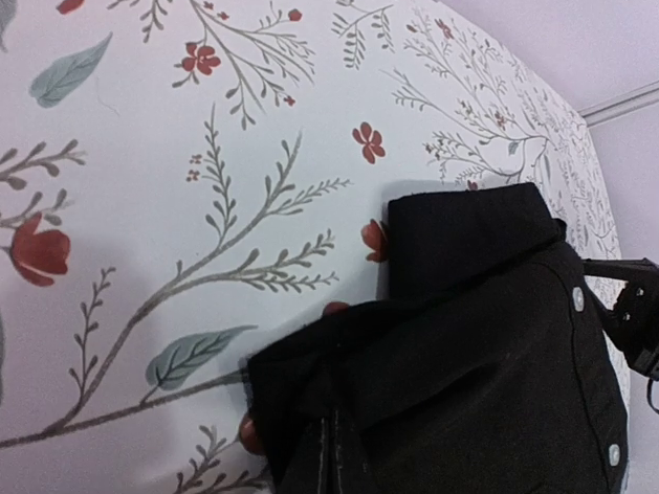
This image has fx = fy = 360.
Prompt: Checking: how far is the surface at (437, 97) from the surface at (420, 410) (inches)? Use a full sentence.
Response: The 3D distance between the surface at (437, 97) and the surface at (420, 410) comes to 6.1 inches.

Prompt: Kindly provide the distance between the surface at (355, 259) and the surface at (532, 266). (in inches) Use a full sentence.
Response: The distance from the surface at (355, 259) to the surface at (532, 266) is 3.6 inches.

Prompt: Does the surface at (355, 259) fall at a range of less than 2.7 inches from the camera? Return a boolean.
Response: False

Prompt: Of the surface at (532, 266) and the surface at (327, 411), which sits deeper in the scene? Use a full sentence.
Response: Ranking the surface at (532, 266) and the surface at (327, 411) by depth, the farther comes out as the surface at (532, 266).

